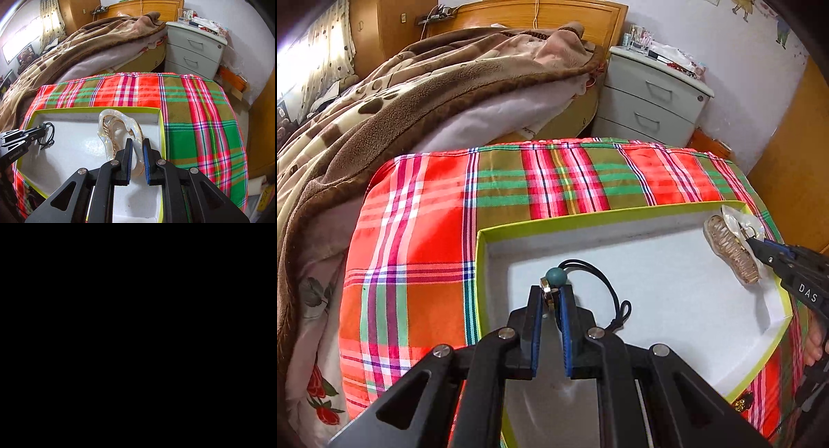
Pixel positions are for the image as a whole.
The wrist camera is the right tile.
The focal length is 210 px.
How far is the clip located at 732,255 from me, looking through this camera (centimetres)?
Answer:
15.0 centimetres
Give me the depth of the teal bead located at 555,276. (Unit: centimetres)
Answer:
12.6 centimetres
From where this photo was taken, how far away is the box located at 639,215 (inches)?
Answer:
5.6 inches
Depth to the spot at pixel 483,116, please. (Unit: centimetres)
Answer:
31.3 centimetres
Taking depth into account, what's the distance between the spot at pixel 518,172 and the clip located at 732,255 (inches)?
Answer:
8.7 inches
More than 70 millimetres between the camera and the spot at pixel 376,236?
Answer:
yes
